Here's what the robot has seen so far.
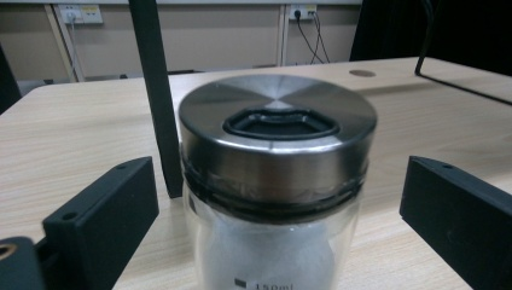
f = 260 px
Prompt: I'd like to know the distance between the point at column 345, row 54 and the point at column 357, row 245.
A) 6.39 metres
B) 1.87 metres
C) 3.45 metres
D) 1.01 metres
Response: B)

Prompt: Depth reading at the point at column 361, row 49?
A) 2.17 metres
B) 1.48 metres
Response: B)

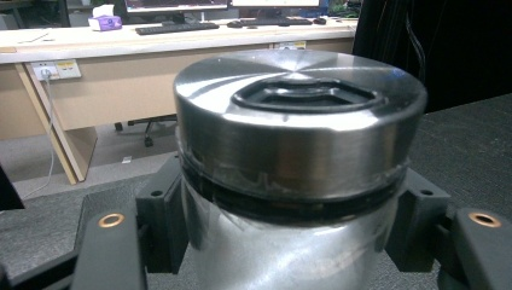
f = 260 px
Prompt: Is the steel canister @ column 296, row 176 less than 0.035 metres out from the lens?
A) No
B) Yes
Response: A)

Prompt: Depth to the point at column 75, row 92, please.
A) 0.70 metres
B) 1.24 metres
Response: B)

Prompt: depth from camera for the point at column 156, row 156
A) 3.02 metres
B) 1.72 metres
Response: B)

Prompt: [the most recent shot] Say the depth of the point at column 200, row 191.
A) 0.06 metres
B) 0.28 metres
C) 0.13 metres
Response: A)

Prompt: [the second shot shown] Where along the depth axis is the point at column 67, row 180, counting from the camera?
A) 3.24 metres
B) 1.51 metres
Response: B)

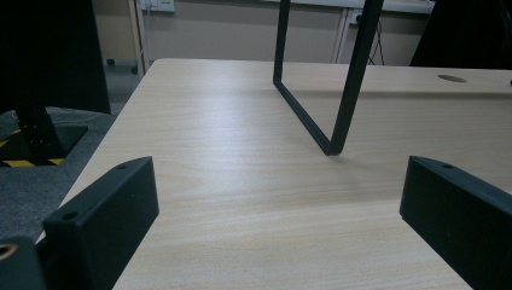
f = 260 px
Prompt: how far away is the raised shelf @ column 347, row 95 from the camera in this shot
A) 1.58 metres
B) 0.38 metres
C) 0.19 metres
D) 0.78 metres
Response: C)

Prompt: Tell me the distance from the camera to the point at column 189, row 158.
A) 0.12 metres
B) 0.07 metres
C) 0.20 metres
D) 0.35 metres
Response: C)

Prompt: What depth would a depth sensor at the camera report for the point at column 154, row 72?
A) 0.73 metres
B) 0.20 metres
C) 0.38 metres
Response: C)

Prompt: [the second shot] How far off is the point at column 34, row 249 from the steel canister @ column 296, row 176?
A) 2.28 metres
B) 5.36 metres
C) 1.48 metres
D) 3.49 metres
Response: C)

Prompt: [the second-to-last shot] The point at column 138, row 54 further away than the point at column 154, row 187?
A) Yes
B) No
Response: A)

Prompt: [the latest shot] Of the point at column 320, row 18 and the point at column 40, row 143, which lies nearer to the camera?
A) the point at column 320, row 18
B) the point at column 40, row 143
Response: B)

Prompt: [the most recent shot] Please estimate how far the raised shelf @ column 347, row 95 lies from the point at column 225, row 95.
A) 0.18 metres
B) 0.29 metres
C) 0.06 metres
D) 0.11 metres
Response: A)

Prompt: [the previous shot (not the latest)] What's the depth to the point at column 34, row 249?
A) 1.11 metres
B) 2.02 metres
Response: A)

